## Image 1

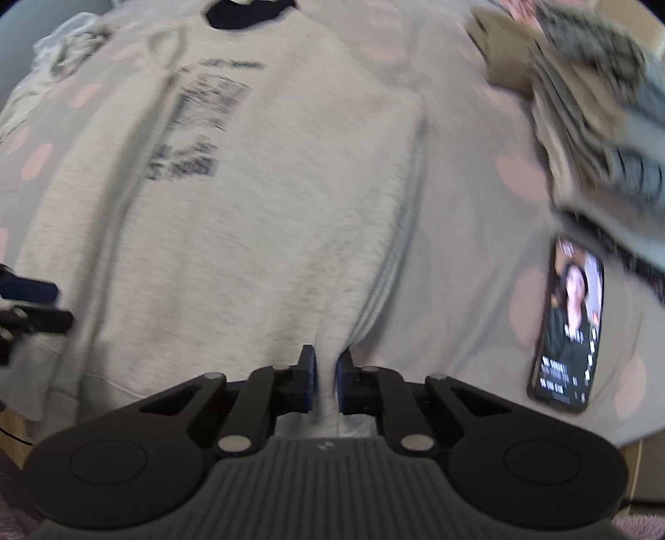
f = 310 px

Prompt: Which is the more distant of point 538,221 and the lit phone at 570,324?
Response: point 538,221

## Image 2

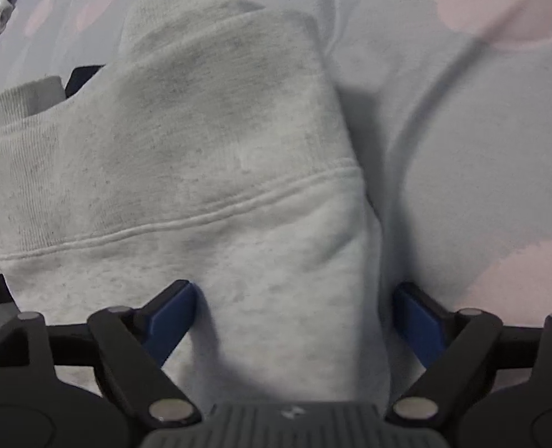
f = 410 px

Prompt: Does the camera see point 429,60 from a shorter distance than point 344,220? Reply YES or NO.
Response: NO

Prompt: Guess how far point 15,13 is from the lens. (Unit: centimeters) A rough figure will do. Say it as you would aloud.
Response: fifty-three centimetres

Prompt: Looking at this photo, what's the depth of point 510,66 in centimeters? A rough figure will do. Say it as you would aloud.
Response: fourteen centimetres

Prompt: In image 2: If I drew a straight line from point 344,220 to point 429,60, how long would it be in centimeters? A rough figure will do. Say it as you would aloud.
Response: ten centimetres

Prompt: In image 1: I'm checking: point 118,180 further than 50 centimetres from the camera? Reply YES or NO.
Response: NO

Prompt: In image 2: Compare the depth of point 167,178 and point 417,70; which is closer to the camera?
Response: point 167,178

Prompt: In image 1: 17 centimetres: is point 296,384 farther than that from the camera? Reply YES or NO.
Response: NO

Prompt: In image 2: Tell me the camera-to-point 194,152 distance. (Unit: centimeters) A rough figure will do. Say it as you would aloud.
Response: twelve centimetres

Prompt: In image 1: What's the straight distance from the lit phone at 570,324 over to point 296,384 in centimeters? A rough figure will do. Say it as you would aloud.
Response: twenty-seven centimetres

